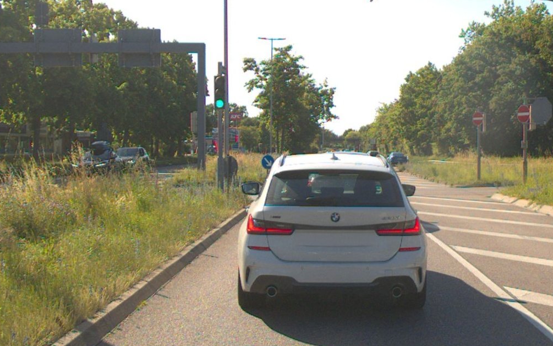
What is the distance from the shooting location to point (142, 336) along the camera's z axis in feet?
24.3

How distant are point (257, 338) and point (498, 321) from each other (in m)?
2.18

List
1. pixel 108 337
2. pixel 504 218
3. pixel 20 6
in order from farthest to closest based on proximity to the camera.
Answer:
pixel 20 6, pixel 504 218, pixel 108 337

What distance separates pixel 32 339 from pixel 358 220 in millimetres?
2802

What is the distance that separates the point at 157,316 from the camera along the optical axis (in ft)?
27.2

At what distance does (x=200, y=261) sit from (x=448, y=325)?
502cm

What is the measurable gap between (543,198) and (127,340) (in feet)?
62.0

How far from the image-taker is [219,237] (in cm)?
1515

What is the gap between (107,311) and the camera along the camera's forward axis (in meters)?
8.01

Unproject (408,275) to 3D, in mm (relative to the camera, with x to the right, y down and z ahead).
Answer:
(1139, 838, 7614)

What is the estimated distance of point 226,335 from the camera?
24.5ft

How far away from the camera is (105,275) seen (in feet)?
30.3

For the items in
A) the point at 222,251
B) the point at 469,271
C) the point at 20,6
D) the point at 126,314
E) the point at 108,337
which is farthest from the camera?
the point at 20,6

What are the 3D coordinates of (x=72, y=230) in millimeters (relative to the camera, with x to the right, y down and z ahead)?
(-2765, 733, 12372)

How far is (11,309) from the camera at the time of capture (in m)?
7.08

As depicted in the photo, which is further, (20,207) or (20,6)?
(20,6)

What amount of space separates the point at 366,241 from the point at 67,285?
266cm

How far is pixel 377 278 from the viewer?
7.58 meters

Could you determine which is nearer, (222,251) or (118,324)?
(118,324)

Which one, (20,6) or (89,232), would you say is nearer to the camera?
(89,232)

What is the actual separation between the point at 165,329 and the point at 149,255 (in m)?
2.90

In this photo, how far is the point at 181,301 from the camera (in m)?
9.16

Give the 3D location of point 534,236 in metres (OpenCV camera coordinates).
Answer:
(4.70, 1.11, 15.96)
